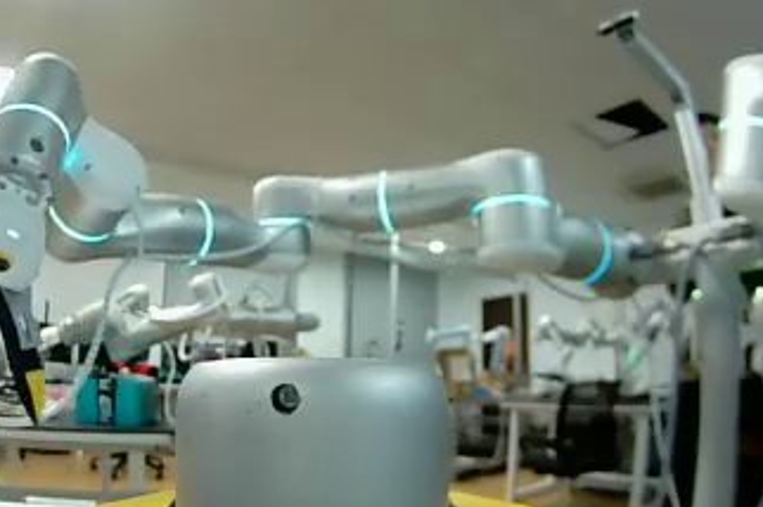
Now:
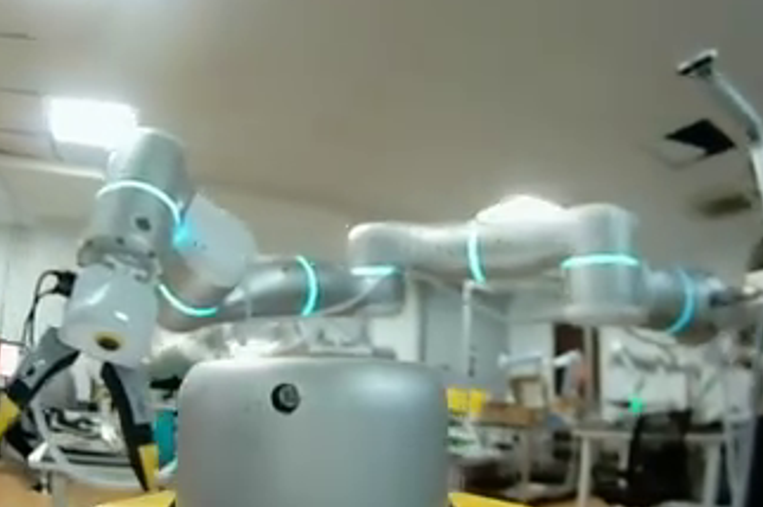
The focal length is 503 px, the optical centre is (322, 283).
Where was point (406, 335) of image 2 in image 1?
[332, 305]
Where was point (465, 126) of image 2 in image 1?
[395, 100]
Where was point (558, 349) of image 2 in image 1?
[486, 324]
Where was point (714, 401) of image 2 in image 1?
[641, 374]
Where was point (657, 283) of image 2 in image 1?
[572, 229]
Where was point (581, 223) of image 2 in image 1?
[492, 165]
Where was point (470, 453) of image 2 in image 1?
hidden
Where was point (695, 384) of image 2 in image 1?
[623, 358]
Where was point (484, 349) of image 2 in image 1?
[412, 323]
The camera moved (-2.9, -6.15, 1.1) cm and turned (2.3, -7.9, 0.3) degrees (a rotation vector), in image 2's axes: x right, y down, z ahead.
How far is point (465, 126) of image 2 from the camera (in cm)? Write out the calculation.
Match in image 1: (395, 100)
Lens distortion: too large to triangulate
Depth ≈ 297.4 cm
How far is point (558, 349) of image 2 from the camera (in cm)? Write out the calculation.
Match in image 1: (486, 324)
Lens distortion: too large to triangulate
Depth ≈ 533.0 cm
